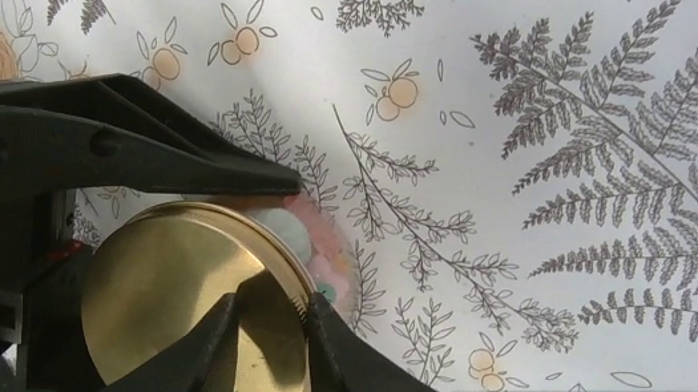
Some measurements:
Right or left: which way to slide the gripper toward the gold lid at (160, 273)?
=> Left
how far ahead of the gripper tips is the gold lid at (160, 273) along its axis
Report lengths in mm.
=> 12 millimetres
